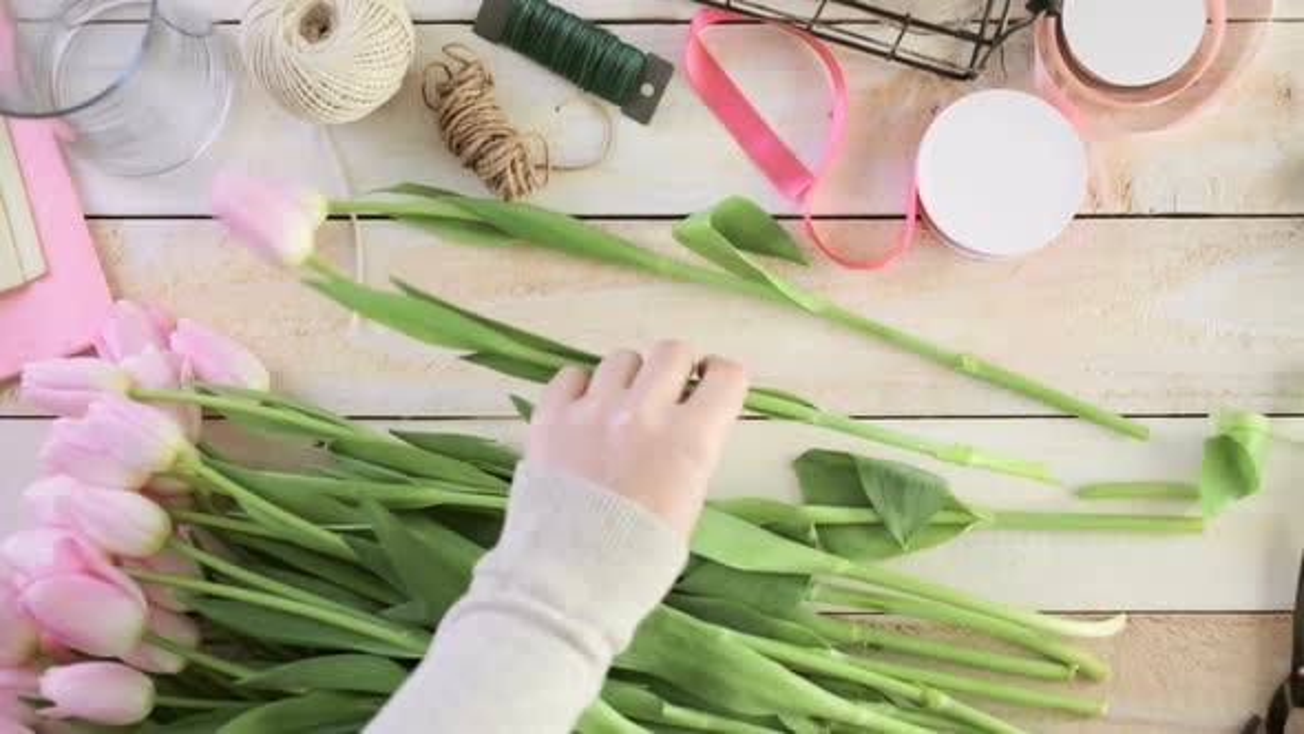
Does the white round lid at (x=1002, y=173) fit in 2 inches of space side to side? (yes/no)

no

How much is the width of the green tulip leaf at (x=882, y=496)?

1.7 inches

what length is the green tulip stem at (x=801, y=301)

14.7 inches

How far is the pink ribbon at (x=772, y=142) to the white round lid at (x=1002, y=173)?

4.1 inches

